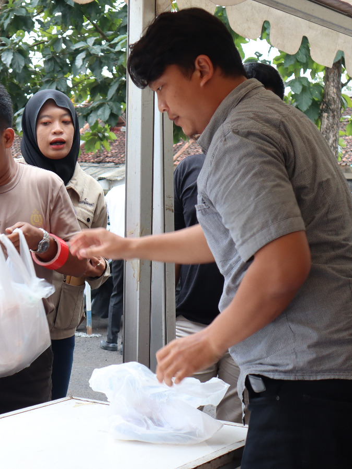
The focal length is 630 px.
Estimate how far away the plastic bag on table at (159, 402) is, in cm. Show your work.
Endpoints: (89, 379), (219, 402)
Actual size ≈ 37.0 cm
Size in the image = √((219 − 89)² + (402 − 379)²) = 132 px
Depth = focal length × actual size / size in the image = 630 × 37.0 / 132 = 176.6 cm
